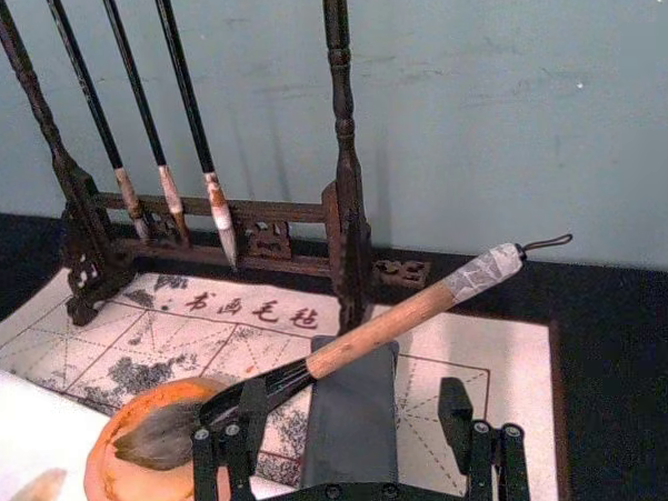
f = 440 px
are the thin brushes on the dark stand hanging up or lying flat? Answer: hanging, bristles down
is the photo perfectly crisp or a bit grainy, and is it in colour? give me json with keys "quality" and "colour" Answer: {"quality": "a bit grainy", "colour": true}
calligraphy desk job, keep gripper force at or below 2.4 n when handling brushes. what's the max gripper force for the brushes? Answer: 2.4 n
Compute the depth of the brush @ (369, 333) in camera coordinates. (in mm) Return JSON. Answer: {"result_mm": 212}
Tell me the distance between the spot @ (352, 414) and the brush @ (369, 333). (in mm) Return JSON. Answer: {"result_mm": 42}
Can you tell how far the spot at (13, 329) is from the camera in mm? Return JSON. Answer: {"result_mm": 408}
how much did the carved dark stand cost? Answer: can't tell the price of the stand from a photo.
Figure out whether the spot at (98, 403) or the spot @ (352, 414) is nearer the camera. Return JSON. Answer: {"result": "spot @ (352, 414)"}
